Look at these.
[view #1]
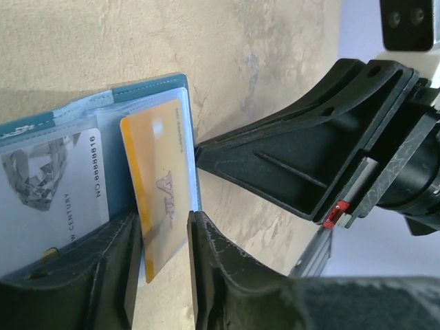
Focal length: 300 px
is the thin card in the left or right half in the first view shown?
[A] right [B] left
B
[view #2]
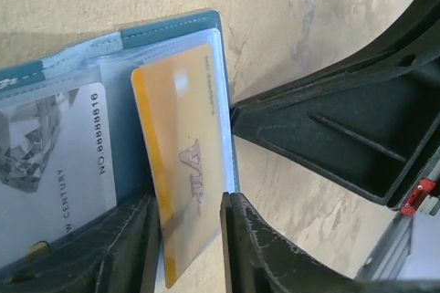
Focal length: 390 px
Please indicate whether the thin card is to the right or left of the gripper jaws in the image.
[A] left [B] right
A
